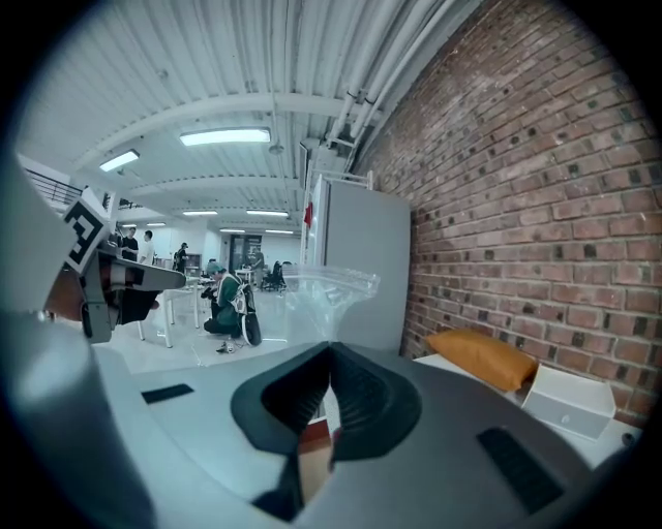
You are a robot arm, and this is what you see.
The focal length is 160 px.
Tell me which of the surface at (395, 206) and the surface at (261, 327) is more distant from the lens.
the surface at (261, 327)

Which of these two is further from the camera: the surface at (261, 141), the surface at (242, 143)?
the surface at (242, 143)

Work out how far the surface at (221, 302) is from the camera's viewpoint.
1.66 m

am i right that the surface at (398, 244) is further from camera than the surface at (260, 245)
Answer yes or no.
no

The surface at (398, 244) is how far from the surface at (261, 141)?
1.93 m

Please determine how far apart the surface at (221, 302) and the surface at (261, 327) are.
0.85 m

